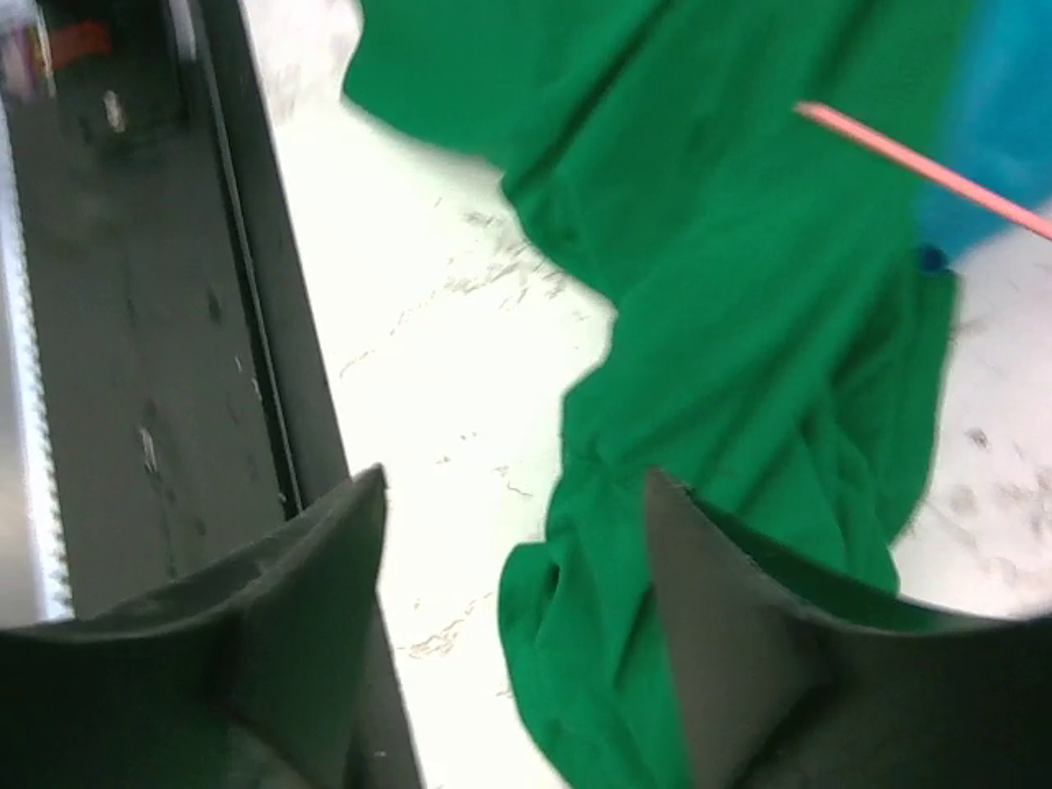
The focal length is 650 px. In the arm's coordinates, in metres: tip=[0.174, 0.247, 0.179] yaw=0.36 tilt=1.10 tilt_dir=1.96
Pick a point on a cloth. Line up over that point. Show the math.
Cloth: at (768, 373)
Where the gripper would land: (533, 518)
Offset right in the image ≈ 0.085 m
Offset up in the image ≈ 0.045 m
Image right, in the arm's axes = (cos(yaw), sin(yaw)) = (cos(0.36), sin(0.36)) = (0.936, 0.352)
Image up, in the arm's axes = (-sin(yaw), cos(yaw)) = (-0.352, 0.936)
Move = offset right × image right + offset up × image up = 0.085 × (0.936, 0.352) + 0.045 × (-0.352, 0.936) = (0.064, 0.072) m
New position = tip + move = (0.174, 0.247) + (0.064, 0.072) = (0.238, 0.319) m
Distance to move = √(0.064² + 0.072²) = 0.096 m
Lined up already (within 0.02 m)? 0.096 ≥ 0.02, so no
